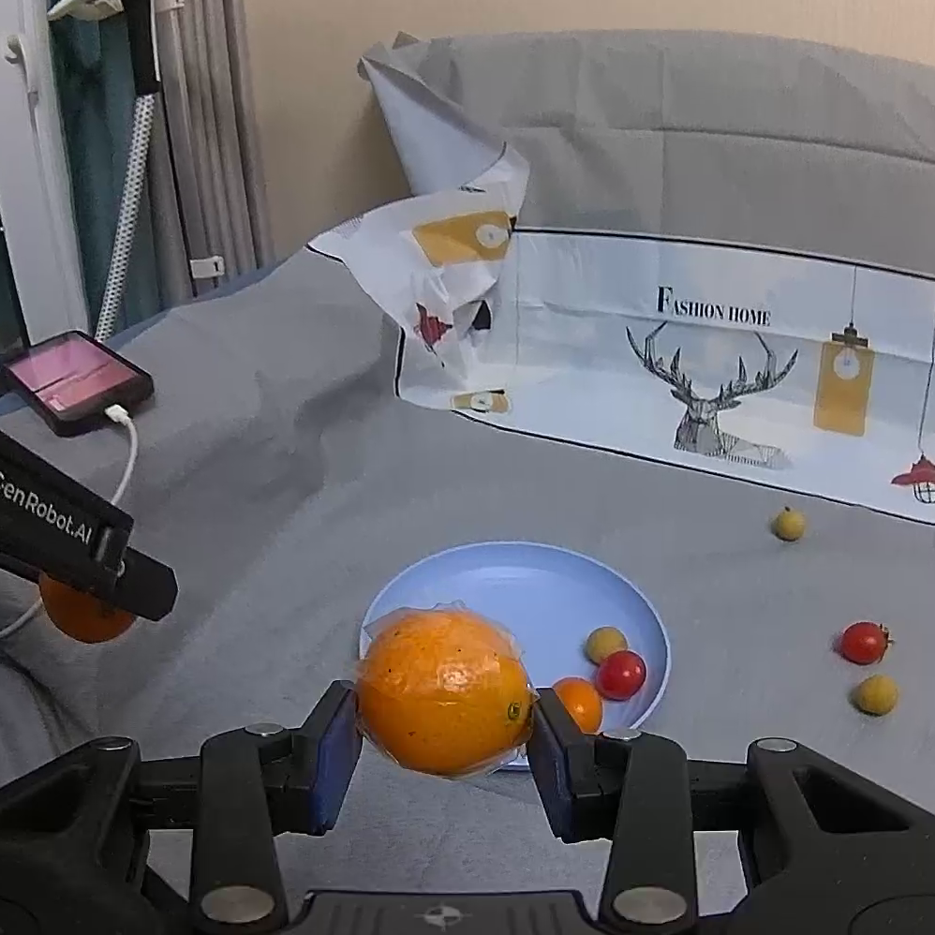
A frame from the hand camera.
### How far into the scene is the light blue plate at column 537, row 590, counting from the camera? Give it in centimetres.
It's 49.7 cm away.

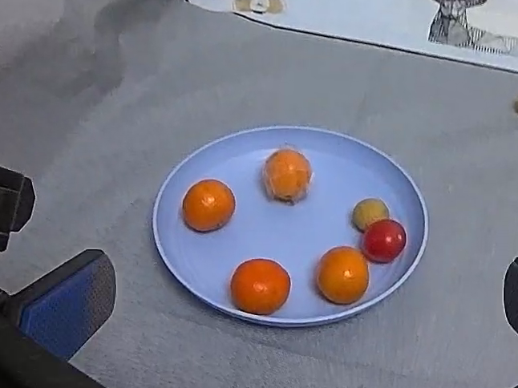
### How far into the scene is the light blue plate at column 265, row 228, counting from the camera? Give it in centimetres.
It's 43.5 cm away.

